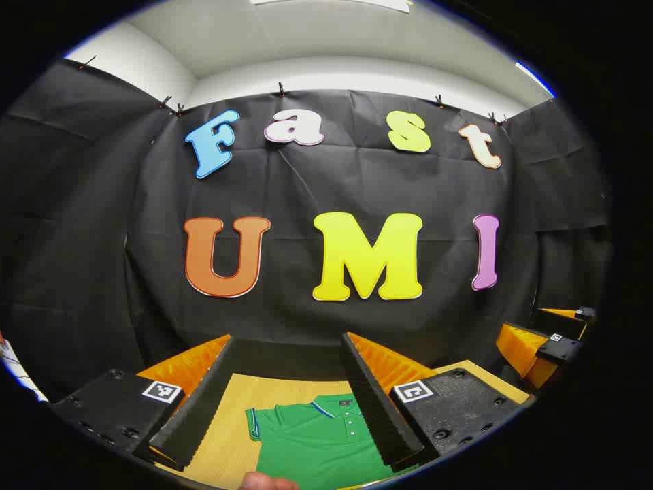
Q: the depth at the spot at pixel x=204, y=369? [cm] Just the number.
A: 8.1
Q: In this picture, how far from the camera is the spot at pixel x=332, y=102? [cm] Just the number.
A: 72.1
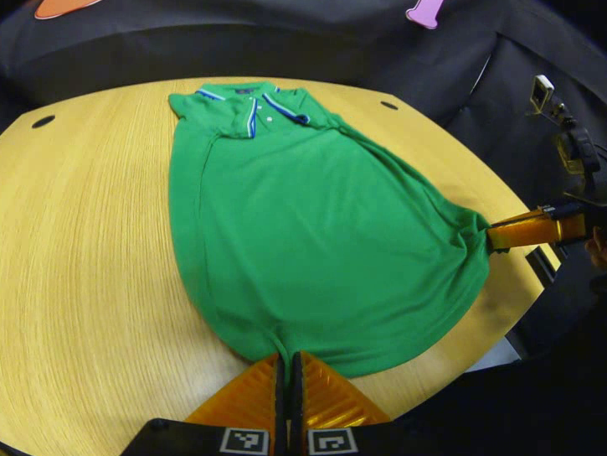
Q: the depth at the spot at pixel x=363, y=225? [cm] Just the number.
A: 25.5
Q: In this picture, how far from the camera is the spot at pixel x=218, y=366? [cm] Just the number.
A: 14.1
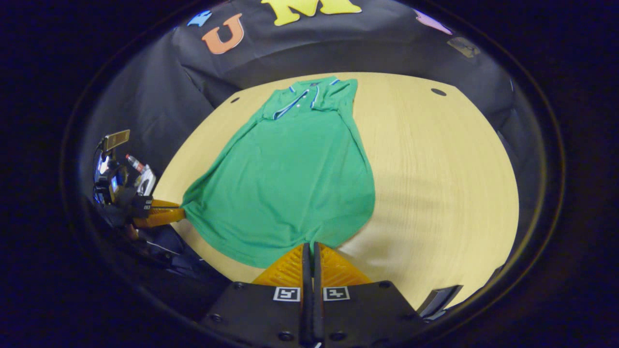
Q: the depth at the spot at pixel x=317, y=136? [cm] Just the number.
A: 28.1
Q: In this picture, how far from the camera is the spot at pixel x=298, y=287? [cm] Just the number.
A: 6.9
